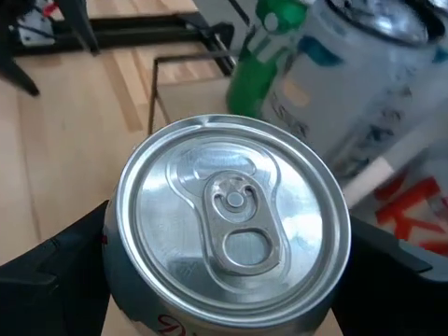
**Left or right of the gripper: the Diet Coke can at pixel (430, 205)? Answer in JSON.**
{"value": "right"}

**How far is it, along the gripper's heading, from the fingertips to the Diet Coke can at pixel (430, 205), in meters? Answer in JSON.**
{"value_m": 0.03}

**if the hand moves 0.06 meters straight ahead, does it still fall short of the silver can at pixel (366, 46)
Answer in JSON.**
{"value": false}

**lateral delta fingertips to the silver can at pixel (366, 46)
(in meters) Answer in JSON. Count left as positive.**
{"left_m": -0.06}

